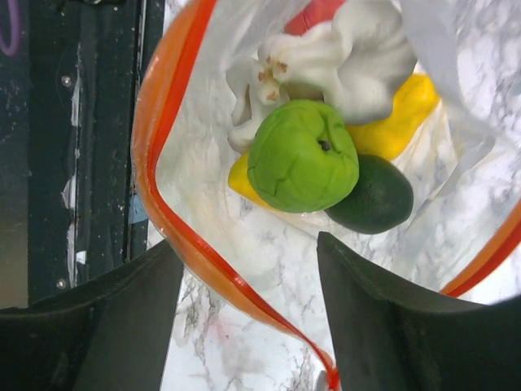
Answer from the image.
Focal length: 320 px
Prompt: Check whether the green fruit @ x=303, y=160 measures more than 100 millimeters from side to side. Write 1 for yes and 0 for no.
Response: 0

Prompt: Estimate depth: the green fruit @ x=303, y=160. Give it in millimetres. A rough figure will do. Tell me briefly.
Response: The green fruit @ x=303, y=160 sits 169 millimeters from the camera.

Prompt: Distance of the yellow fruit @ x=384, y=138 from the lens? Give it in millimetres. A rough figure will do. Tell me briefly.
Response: The z-distance from the camera to the yellow fruit @ x=384, y=138 is 222 millimeters.

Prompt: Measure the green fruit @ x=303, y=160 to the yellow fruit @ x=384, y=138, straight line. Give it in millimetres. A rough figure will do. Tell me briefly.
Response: The distance separating the green fruit @ x=303, y=160 and the yellow fruit @ x=384, y=138 is roughly 85 millimeters.

